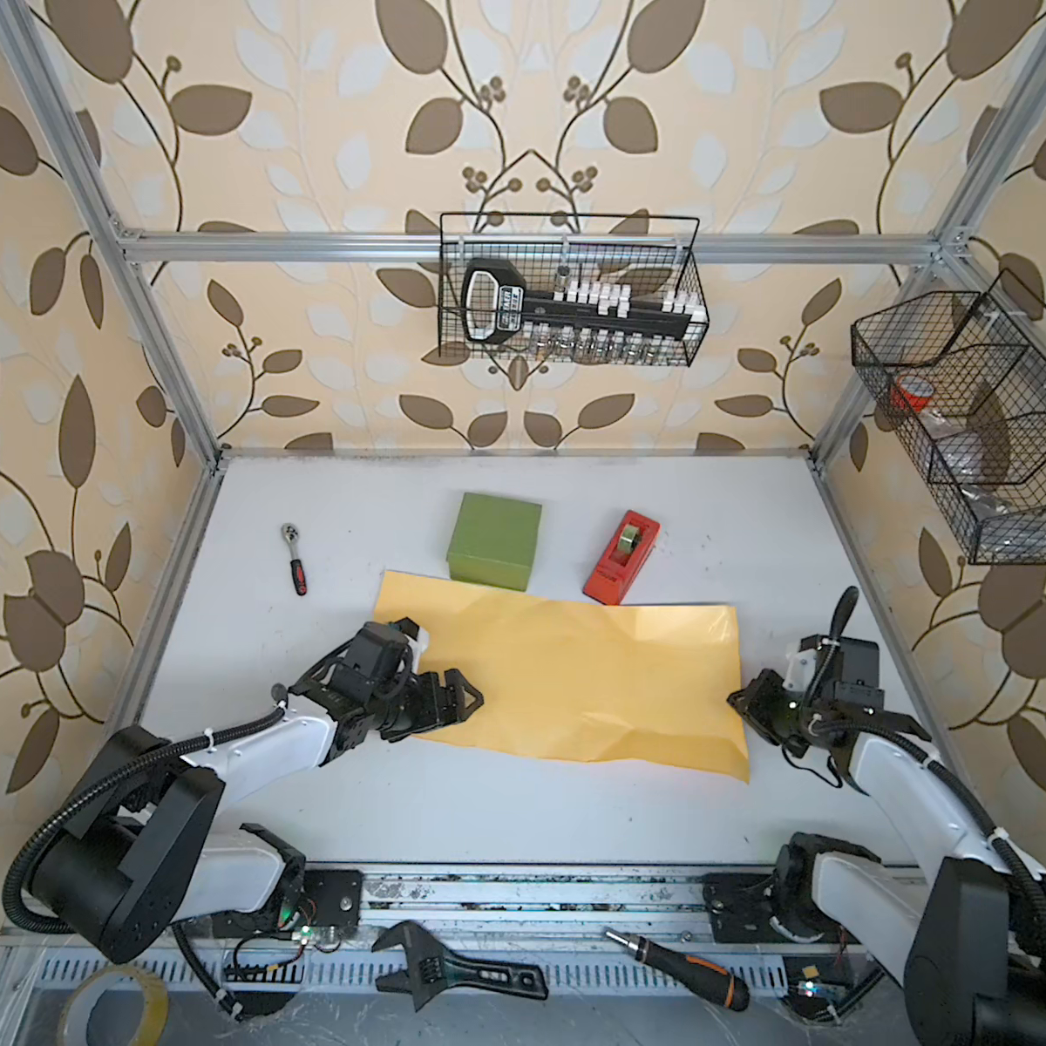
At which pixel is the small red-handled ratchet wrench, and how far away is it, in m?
(290, 533), 1.092 m
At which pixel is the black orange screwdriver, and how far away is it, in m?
(692, 973), 0.694 m
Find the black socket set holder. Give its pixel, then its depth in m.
(498, 303), 0.852 m
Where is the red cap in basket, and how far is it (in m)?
(916, 397), 0.820 m
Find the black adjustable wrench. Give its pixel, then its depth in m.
(426, 967), 0.707 m
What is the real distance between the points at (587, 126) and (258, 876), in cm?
93.5
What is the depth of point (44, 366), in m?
0.817
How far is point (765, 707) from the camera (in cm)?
79.0
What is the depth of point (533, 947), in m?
0.732
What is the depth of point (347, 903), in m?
0.754
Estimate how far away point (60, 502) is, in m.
0.864
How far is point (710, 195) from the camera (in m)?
0.886
